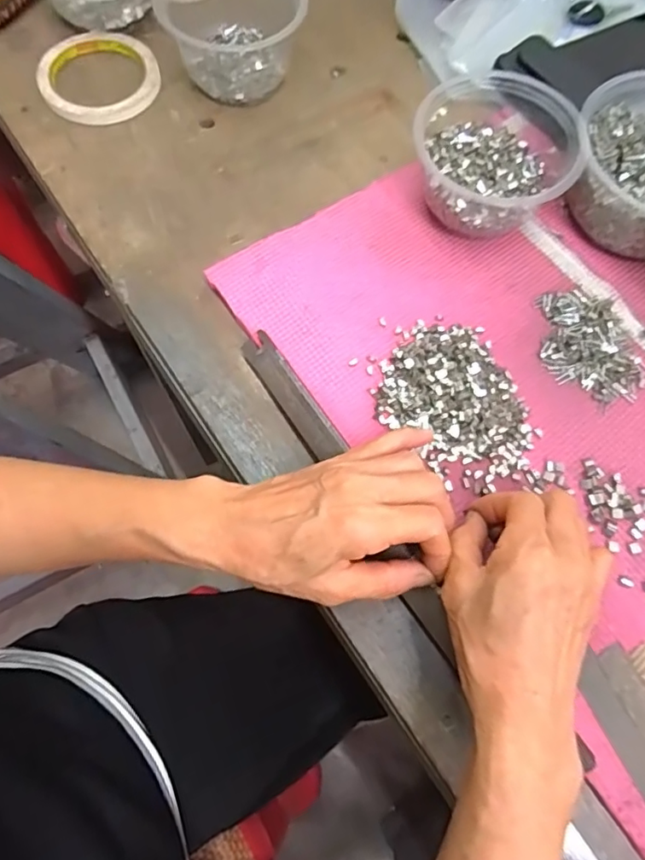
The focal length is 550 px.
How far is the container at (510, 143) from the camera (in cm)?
39.5
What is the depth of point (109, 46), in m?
0.45
